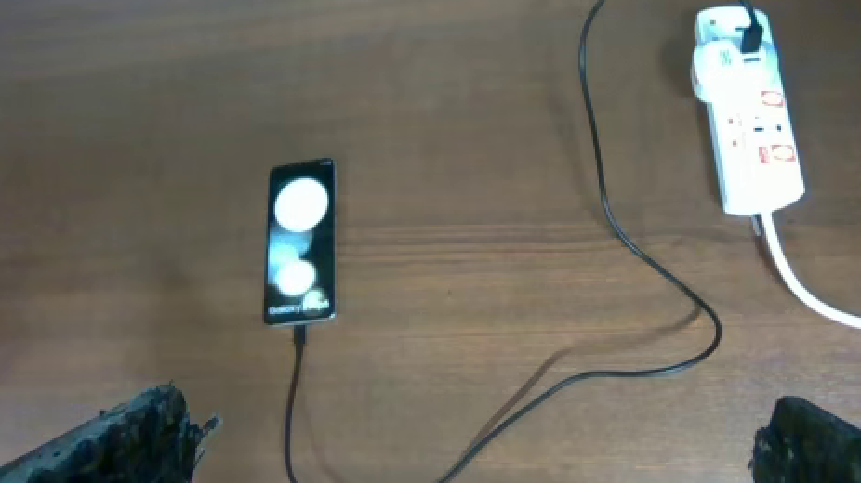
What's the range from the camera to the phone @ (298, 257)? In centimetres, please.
Roughly 58.1 centimetres.
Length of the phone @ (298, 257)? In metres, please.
Estimated 0.163 metres.
